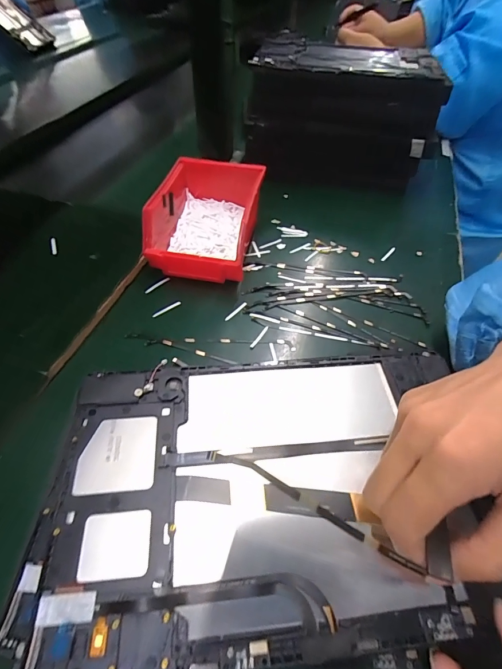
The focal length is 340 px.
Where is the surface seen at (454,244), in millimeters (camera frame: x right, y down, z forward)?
(258, -114, 435)

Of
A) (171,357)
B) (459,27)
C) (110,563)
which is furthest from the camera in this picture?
(459,27)

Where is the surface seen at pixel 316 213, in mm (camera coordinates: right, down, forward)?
(92, -173, 490)

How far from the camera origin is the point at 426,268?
408 millimetres

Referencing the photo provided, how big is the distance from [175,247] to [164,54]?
127.0 cm

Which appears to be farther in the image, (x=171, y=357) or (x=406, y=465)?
(x=171, y=357)

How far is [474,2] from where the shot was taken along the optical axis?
1.776 feet

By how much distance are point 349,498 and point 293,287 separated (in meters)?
0.240

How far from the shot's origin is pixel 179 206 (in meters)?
0.426

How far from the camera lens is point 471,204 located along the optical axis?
719 mm

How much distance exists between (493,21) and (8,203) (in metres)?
0.758

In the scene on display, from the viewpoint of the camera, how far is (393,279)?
1.279 feet

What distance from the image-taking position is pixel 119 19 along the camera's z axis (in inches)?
67.46

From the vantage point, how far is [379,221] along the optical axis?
18.53 inches

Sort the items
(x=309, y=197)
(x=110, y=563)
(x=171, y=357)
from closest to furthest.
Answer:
(x=110, y=563)
(x=171, y=357)
(x=309, y=197)

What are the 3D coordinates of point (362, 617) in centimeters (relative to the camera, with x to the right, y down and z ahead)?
(5.0, 12.6, 15.2)

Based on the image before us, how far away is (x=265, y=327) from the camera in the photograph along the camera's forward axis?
0.342m

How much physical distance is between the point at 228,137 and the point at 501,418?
22.18 inches

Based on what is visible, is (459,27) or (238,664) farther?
(459,27)

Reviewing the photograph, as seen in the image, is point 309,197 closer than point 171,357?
No

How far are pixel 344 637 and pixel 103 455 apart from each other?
5.69 inches

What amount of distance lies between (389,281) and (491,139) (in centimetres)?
46.7

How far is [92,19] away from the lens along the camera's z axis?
6.015 feet
